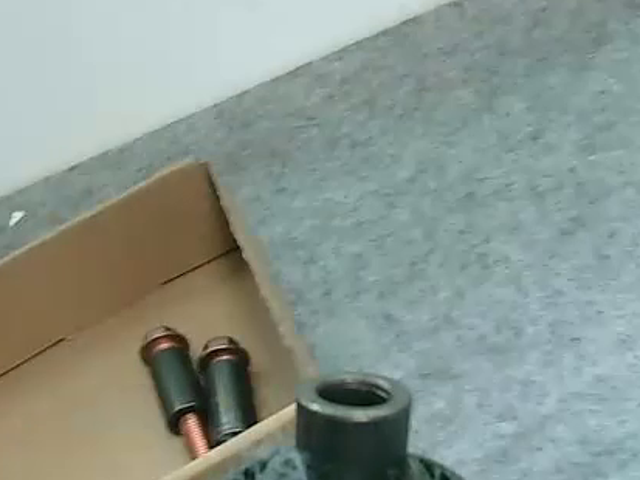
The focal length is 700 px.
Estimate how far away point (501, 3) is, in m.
0.40
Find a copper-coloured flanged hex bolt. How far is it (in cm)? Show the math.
Pixel: (163, 349)
Opposite edges: (160, 399), (199, 384)
Apparent size = √((199 − 160)² + (399 − 384)²) = 42 px
Physical size ≈ 1.6 cm
Distance = focal length × physical size / apparent size = 700 × 1.6 / 42 = 26.7 cm
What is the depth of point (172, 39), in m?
0.40
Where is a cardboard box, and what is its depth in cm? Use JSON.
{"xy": [19, 404], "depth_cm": 31.7}
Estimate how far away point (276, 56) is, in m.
0.42
